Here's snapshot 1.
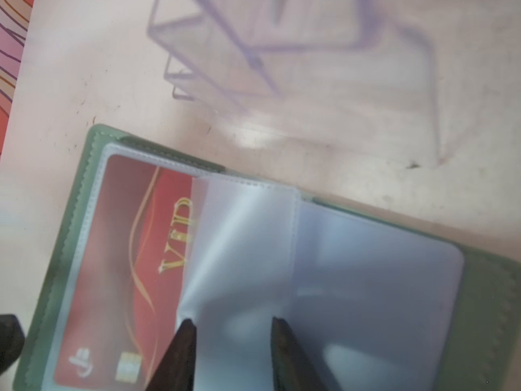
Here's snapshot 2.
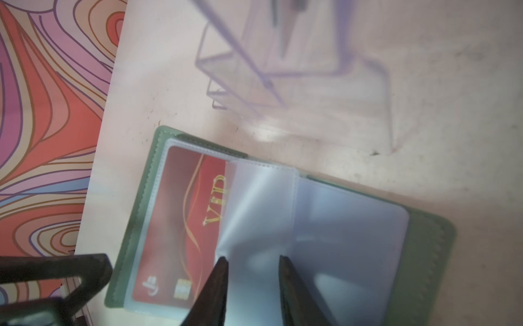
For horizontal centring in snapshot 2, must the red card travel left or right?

right

